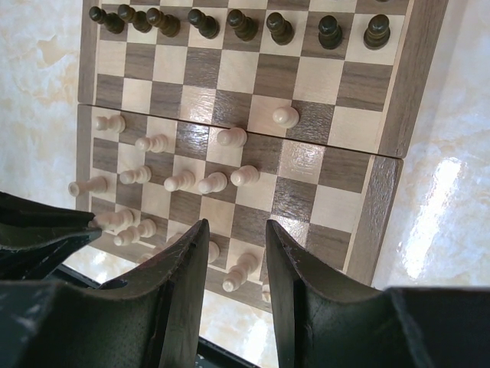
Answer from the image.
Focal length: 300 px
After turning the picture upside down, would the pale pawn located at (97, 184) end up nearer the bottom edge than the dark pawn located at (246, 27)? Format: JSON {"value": "no"}
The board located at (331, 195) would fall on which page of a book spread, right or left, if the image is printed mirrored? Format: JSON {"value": "left"}
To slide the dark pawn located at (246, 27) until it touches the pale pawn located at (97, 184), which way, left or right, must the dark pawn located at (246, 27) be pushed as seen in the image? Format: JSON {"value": "left"}
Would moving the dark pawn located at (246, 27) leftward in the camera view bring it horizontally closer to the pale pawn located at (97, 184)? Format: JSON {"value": "yes"}
